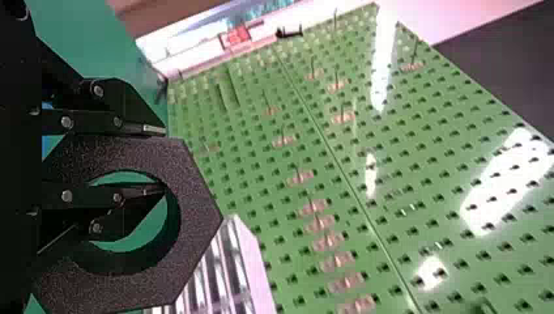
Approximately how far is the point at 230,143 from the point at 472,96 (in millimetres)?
755

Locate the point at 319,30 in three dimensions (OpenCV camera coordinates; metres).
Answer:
(0.176, -0.553, 1.206)

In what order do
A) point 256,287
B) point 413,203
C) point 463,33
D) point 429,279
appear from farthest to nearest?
point 463,33, point 413,203, point 429,279, point 256,287

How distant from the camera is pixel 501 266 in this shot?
56.9 cm

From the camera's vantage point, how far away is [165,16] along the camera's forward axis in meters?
2.312

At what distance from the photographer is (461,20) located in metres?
1.126

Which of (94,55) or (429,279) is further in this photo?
(94,55)

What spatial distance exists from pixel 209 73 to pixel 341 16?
630 mm

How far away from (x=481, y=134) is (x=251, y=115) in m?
0.692

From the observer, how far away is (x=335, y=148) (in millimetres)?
835

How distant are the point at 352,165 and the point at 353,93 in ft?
0.947

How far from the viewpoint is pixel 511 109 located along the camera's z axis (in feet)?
2.743

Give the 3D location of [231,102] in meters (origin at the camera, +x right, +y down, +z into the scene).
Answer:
(-0.175, -0.214, 1.066)

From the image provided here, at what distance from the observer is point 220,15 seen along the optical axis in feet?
10.383

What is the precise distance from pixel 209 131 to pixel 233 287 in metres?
0.609

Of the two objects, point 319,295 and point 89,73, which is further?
point 89,73

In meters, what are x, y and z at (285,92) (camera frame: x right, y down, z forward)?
(0.026, -0.245, 1.030)

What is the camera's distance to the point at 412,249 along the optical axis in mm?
628

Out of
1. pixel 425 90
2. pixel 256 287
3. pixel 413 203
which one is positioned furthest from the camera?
pixel 425 90

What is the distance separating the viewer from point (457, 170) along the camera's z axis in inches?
27.82

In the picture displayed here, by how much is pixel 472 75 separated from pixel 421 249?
2.217ft

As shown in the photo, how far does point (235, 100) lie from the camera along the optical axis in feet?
3.516

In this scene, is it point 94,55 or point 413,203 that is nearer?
point 413,203
